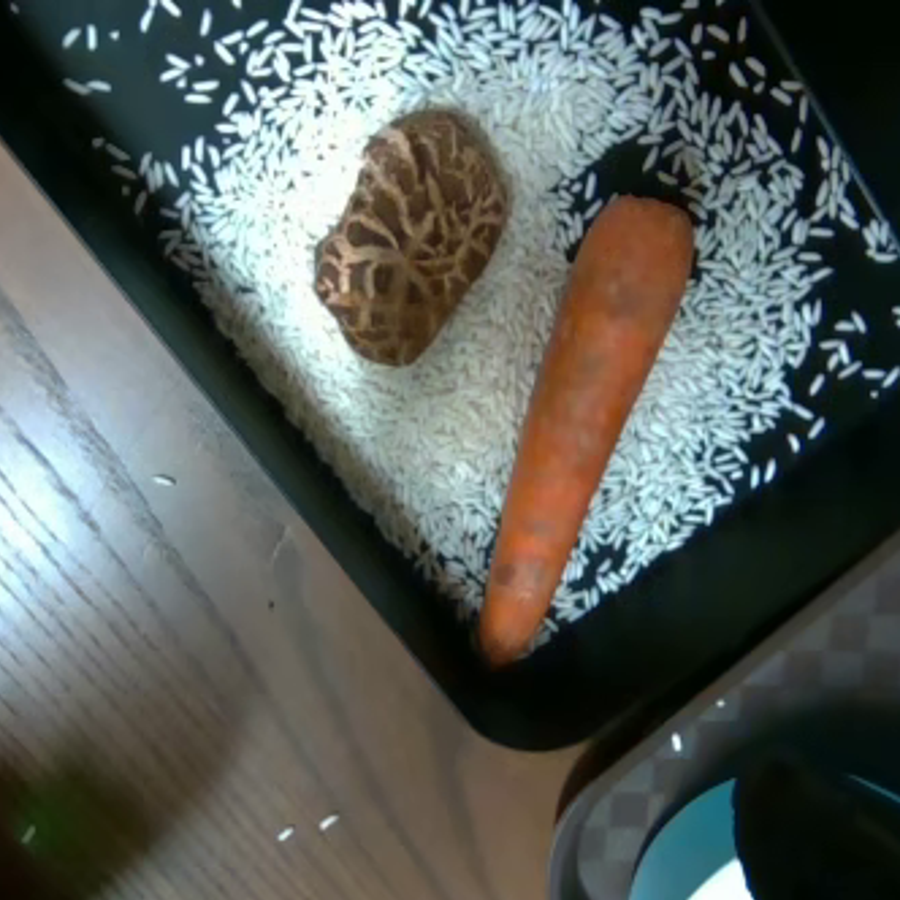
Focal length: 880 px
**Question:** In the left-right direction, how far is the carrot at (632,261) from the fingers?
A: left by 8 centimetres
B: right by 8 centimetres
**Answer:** B

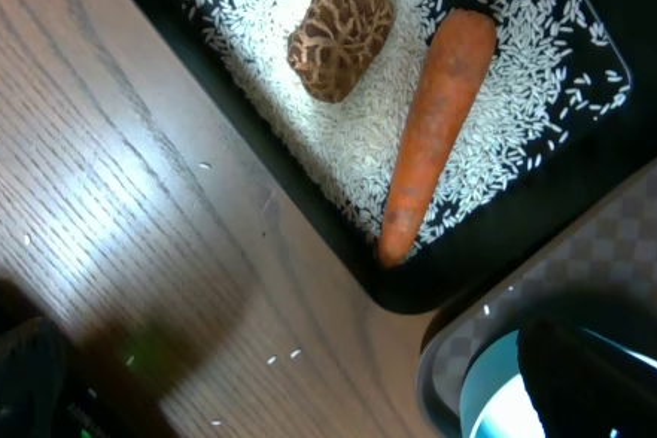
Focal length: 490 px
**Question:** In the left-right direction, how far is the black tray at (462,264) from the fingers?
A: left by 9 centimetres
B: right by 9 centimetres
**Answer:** B

